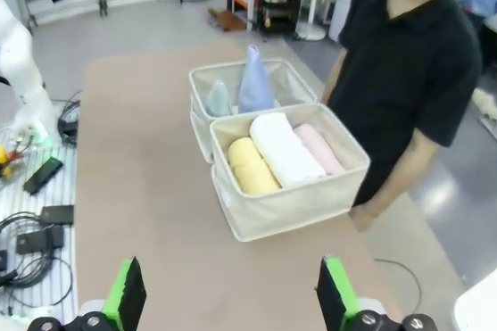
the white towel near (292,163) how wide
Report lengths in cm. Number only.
8.2
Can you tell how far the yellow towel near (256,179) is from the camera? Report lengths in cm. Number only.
66.1
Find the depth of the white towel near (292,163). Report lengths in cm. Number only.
61.6
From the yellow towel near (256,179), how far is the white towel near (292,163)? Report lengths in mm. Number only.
85
